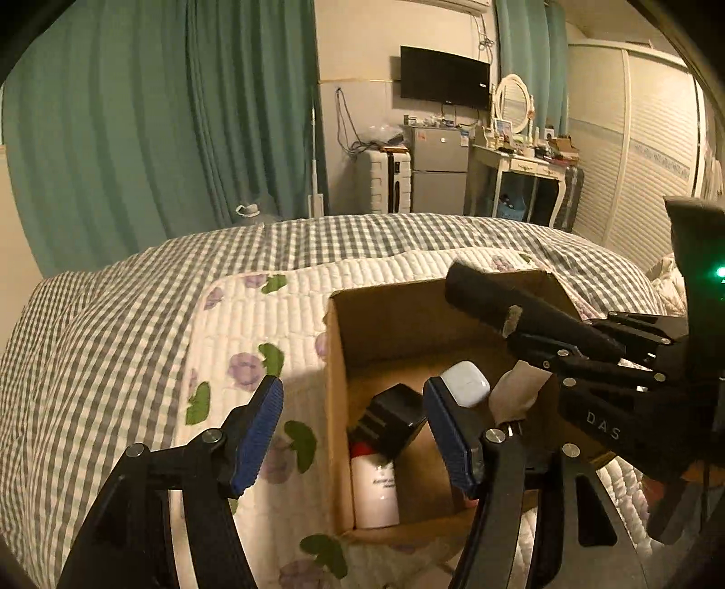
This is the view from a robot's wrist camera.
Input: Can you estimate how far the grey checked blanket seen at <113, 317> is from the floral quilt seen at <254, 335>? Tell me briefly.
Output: ~7.6 in
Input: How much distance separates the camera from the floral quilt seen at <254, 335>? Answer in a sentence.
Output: The camera is 12.3 in from the floral quilt seen at <254, 335>.
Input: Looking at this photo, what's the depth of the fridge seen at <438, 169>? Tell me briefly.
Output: 62.6 in.
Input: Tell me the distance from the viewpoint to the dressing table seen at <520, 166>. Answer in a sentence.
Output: I'd estimate 59.3 in.
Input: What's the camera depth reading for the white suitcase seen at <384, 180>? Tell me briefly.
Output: Close to 61.9 in.
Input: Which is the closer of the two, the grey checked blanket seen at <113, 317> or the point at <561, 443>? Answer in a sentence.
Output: That's the point at <561, 443>.
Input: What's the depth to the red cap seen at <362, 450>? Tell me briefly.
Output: 8.1 in from the camera.
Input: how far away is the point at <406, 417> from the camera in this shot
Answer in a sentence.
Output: It's 7.6 in away.
